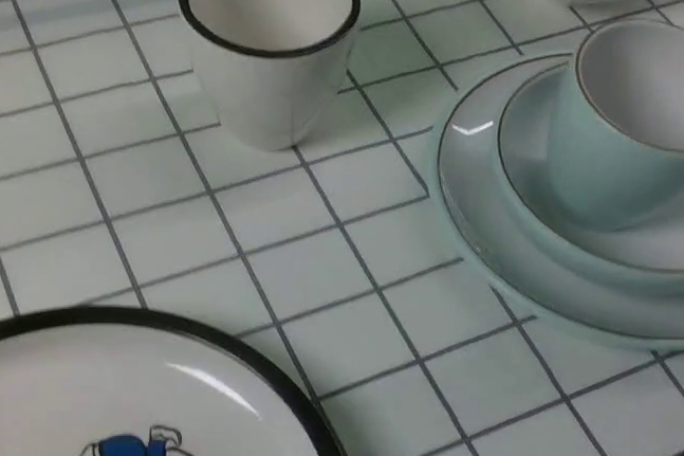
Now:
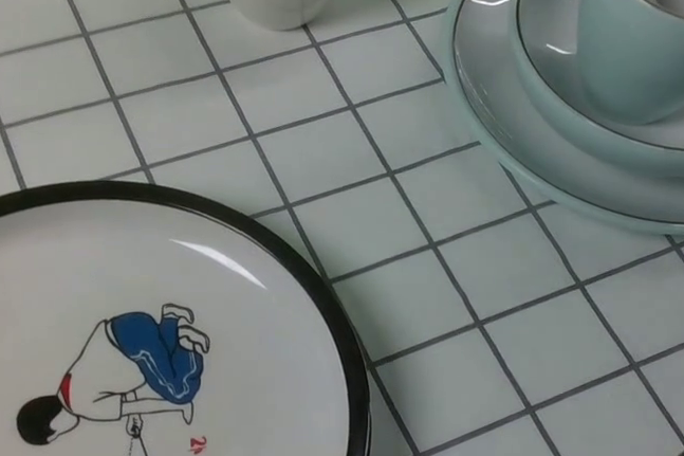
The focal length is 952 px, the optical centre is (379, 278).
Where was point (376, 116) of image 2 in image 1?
[364, 233]
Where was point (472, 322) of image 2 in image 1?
[459, 438]
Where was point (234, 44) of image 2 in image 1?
[225, 165]
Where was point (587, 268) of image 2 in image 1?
[572, 382]
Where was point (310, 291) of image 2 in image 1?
[296, 411]
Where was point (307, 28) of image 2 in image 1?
[296, 148]
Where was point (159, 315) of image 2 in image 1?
[147, 438]
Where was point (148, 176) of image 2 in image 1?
[139, 296]
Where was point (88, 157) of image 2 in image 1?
[80, 278]
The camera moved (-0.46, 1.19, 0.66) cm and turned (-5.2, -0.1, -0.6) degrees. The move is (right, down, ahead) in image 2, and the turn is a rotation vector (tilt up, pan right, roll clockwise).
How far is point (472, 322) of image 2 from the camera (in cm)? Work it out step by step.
In image 1: (459, 438)
Lens distortion: small
With the camera's turn undone = (459, 438) rotated by (5.2, 0.1, 0.6) degrees = (459, 351)
Shift in y = 351 − 322 = 29 px
Pixels from centre = 351 − 278 = 73 px
Depth = (focal length × move down − pixels from centre × move ahead) / shift = (952 × 1.19 − 73 × 0.66) / 29 = (1132.88 − 48.18) / 29 = 1084.7 / 29 = 37.4 cm
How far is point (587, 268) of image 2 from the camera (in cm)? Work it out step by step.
In image 1: (572, 382)
Lens distortion: small
With the camera's turn undone = (572, 382) rotated by (5.2, 0.1, 0.6) degrees = (572, 297)
Shift in y = 297 − 268 = 29 px
Pixels from centre = 297 − 278 = 19 px
Depth = (focal length × move down − pixels from centre × move ahead) / shift = (952 × 1.19 − 19 × 0.66) / 29 = (1132.88 − 12.54) / 29 = 1120.34 / 29 = 38.6 cm
